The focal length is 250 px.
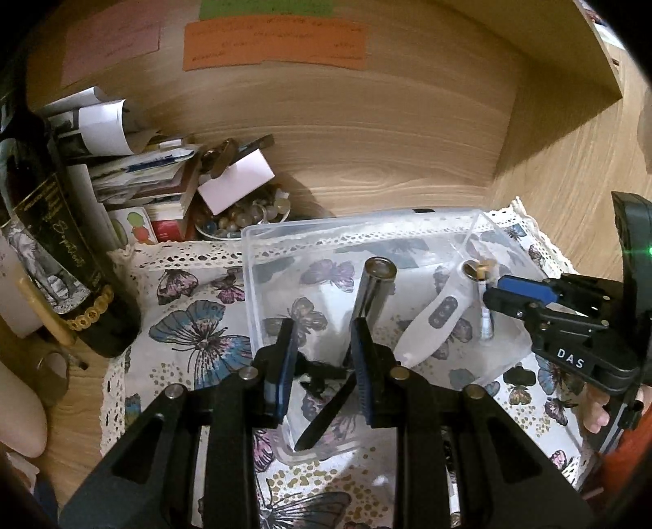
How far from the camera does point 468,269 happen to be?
0.222 meters

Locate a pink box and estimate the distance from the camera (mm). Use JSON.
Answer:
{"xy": [236, 181], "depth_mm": 220}

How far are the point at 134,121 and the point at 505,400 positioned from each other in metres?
0.479

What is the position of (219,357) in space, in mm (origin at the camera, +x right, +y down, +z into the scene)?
(-83, 73, 171)

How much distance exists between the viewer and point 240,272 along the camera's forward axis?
0.770 feet

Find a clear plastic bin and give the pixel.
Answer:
[261, 252]

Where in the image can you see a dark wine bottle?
[45,228]

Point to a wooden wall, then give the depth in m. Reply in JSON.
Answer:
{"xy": [367, 134], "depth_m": 0.300}

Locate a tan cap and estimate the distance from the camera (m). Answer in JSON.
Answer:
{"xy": [483, 271], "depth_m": 0.214}

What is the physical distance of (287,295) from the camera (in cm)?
23.1

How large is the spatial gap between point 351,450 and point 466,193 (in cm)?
46.5

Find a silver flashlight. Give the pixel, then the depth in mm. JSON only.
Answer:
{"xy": [373, 293], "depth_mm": 118}

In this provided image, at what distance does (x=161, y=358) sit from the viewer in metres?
0.160

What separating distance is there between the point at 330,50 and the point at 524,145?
368 millimetres

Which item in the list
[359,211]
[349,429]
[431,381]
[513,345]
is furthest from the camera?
[359,211]

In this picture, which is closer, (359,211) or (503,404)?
(503,404)

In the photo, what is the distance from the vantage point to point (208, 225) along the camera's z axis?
22.7 centimetres

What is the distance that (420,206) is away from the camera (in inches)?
16.14

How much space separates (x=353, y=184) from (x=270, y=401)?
0.324 metres

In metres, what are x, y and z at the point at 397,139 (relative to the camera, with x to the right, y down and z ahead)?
(0.100, -0.175, 0.314)

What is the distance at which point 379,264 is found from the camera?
0.117m

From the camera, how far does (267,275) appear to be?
246 mm

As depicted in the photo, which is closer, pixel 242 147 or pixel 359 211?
pixel 242 147
